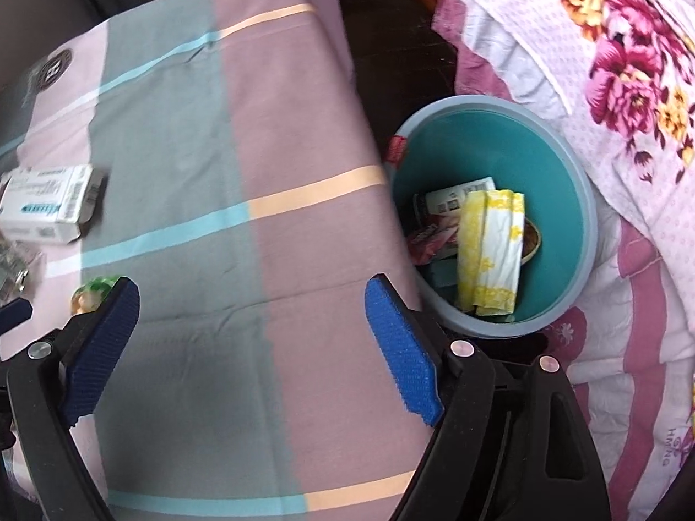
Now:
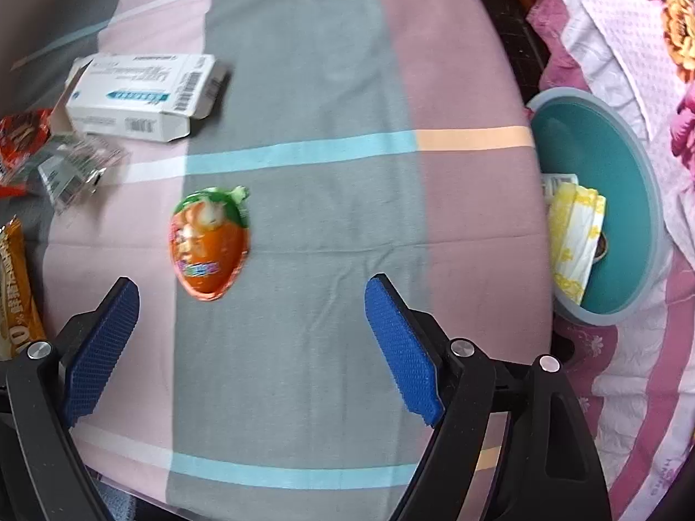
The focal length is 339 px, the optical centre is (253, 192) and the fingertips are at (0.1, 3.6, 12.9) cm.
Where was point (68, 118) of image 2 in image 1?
out of view
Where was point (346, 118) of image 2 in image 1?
[190, 202]
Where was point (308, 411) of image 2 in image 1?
[192, 452]
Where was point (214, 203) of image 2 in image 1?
[94, 291]
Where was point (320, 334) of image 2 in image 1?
[187, 389]
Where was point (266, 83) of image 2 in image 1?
[132, 181]
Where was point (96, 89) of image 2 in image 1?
[14, 205]
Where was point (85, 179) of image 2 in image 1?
[14, 279]
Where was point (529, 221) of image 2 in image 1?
[374, 262]
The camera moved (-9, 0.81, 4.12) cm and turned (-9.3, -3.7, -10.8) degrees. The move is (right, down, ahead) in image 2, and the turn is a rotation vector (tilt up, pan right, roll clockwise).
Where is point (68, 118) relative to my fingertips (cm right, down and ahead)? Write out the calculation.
Same point in image 1: out of view, so can't triangulate
Depth by eye ≈ 26.2 cm
Right of the camera ≈ -16.3 cm
Down from the camera ≈ -6.5 cm
From the fingertips = (right, down, depth) − fingertips = (-16.3, -6.5, 26.2) − (0.1, 3.6, 12.9) = (-16.4, -10.1, 13.3) cm
Would closing now pinch that exact spot? no
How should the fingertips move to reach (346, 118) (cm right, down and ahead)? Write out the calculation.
Same point in image 1: (190, 202)
Lens distortion: small
With the camera's turn undone = (190, 202) rotated by (9.3, 3.7, 10.8) degrees = (216, 137)
Parallax in x = 216 − 346 = -130 px
Pixels from centre = 216 − 253 = -37 px
Depth = (focal length × move right − pixels from centre × move ahead) ÷ parallax = (339 × (-9) − (-37) × 4.12) ÷ (-130) = (-3051 − (-152.44)) ÷ (-130) = -2898.56 ÷ (-130) = 22.3 cm
Right of the camera ≈ 6.4 cm
Down from the camera ≈ -5.1 cm
From the fingertips = (right, down, depth) − fingertips = (6.4, -5.1, 22.3) − (0.1, 3.6, 12.9) = (6.3, -8.7, 9.4) cm
Would closing now pinch that exact spot? no
